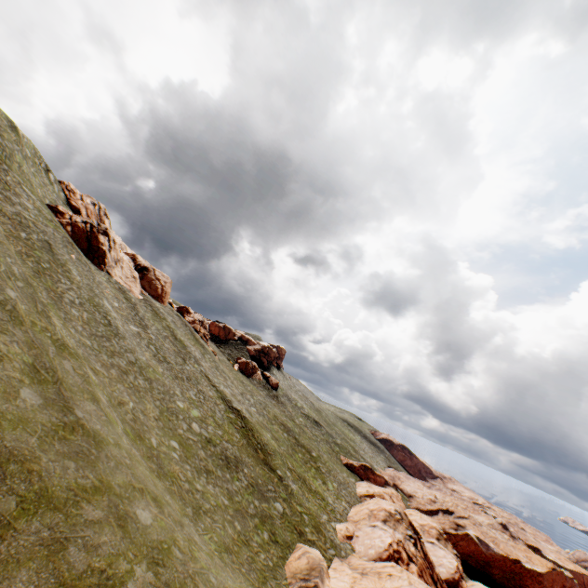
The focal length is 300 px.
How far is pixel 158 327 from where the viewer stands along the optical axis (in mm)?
47846

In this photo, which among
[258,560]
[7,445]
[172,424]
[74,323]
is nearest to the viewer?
[7,445]

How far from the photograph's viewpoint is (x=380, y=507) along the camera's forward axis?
148 ft

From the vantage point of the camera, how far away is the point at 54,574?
381 inches

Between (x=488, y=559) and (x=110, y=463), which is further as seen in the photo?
(x=488, y=559)

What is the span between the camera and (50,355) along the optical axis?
55.8 feet

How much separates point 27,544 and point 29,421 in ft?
16.1

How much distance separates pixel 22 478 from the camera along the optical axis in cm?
1104

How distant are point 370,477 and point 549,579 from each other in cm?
3886

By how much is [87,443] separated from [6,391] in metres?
4.33

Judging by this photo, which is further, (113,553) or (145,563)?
(145,563)

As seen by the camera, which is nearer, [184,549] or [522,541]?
[184,549]

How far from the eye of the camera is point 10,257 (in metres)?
19.2

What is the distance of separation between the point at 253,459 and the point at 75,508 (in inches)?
1172

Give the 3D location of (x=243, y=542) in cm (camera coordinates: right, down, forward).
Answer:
(-425, 2094, 2498)

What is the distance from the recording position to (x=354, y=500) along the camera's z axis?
52.9 m

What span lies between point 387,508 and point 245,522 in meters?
27.9

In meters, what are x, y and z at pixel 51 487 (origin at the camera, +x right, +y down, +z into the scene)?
(-9.44, 7.54, 11.62)

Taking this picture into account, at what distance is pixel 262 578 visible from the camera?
2324cm

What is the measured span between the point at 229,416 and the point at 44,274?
28279 mm

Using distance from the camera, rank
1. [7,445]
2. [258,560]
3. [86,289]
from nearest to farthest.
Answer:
[7,445]
[258,560]
[86,289]

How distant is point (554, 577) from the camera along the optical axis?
2433 inches

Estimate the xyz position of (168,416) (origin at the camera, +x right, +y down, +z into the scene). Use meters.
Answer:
(-13.02, 12.78, 31.01)
